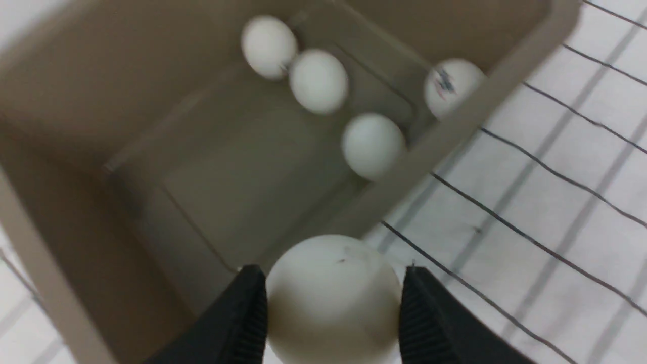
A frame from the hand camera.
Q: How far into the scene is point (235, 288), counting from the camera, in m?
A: Looking through the camera, point (235, 288) is about 0.102 m away.
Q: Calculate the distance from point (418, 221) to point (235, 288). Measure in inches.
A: As the crow flies, point (418, 221) to point (235, 288) is 7.6 in.
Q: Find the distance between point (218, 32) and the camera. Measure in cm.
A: From the lens, point (218, 32) is about 32.7 cm away.
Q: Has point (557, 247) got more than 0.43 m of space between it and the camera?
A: no
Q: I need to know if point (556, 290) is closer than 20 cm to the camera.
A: no
